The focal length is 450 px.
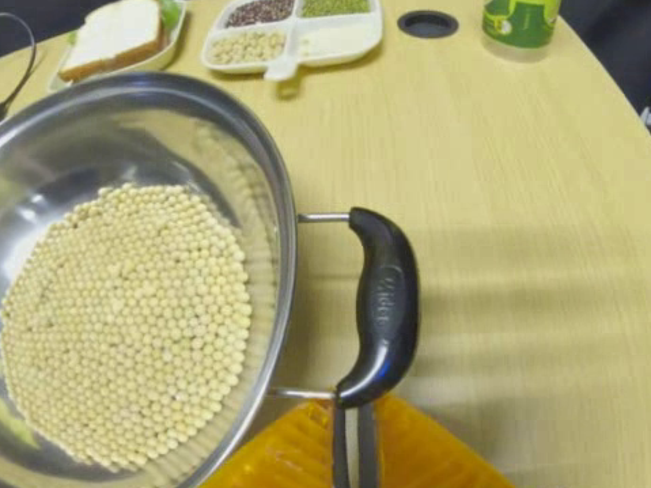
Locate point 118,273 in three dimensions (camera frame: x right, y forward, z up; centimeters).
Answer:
(-12.5, 24.3, -2.2)

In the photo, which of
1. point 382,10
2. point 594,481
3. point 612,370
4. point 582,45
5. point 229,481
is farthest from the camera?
point 382,10

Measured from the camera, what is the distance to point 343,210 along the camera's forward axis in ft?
0.827

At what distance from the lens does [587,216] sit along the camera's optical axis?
221mm

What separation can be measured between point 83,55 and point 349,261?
1.192 ft

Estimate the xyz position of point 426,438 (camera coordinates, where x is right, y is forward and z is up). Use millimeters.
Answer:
(27, 108, -61)

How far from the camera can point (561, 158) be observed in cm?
24.5

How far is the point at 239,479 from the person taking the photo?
0.295ft

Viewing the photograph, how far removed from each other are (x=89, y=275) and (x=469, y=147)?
0.846 feet

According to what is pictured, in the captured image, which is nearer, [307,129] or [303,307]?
[303,307]

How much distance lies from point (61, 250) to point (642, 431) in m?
0.360

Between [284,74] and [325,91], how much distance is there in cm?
3.5

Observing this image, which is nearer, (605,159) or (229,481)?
(229,481)

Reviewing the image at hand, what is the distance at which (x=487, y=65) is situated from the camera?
0.304m

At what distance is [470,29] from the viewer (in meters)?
0.337

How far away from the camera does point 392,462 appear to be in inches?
3.83

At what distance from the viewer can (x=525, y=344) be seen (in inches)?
7.52

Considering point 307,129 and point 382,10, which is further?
point 382,10

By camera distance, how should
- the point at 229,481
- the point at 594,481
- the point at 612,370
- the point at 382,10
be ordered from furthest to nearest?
the point at 382,10
the point at 612,370
the point at 594,481
the point at 229,481

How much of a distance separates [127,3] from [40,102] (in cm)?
26.5

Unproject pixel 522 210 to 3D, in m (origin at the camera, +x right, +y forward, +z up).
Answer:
(0.113, 0.231, 0.021)

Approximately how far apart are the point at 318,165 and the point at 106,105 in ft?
0.479

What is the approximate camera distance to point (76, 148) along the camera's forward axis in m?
0.260
